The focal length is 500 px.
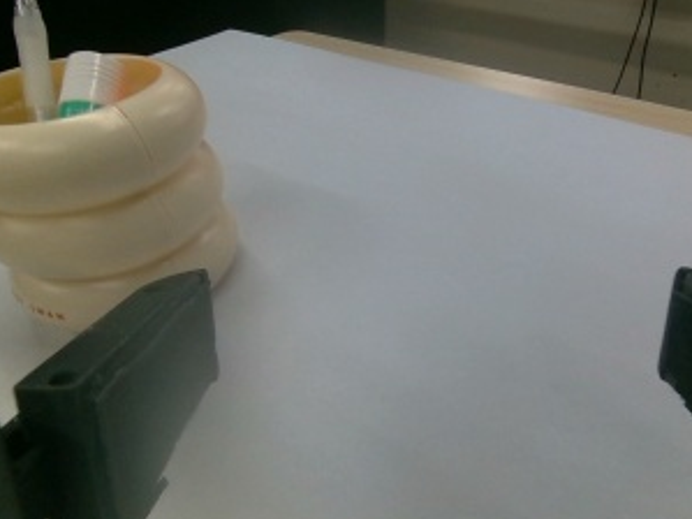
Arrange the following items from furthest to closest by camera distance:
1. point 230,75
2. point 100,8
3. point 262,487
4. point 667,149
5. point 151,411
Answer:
point 100,8 > point 230,75 > point 667,149 > point 262,487 > point 151,411

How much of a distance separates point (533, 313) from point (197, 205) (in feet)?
0.511

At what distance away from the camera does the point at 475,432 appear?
0.588 feet

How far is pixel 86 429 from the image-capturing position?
62 millimetres

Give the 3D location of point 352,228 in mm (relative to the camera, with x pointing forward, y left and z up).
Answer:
(285, -5, 18)

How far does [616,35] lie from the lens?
1.260 metres

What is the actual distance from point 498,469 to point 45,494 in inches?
5.64

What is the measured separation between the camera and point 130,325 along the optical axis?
76 mm

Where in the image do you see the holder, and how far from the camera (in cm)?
(82, 188), 18.8 cm

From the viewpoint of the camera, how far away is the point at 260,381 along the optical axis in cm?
20.8

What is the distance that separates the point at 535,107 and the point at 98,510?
0.401 meters

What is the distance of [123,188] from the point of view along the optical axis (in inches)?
7.70

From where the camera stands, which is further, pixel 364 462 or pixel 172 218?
pixel 172 218

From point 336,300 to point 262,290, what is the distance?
3.8 centimetres

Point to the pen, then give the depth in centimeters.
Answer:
[31, 49], 22.9 centimeters

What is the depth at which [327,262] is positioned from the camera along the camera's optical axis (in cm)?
26.4

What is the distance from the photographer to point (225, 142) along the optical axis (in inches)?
15.18

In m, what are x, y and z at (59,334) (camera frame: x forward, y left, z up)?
(0.241, 0.130, -0.034)

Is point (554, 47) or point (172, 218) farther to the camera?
point (554, 47)
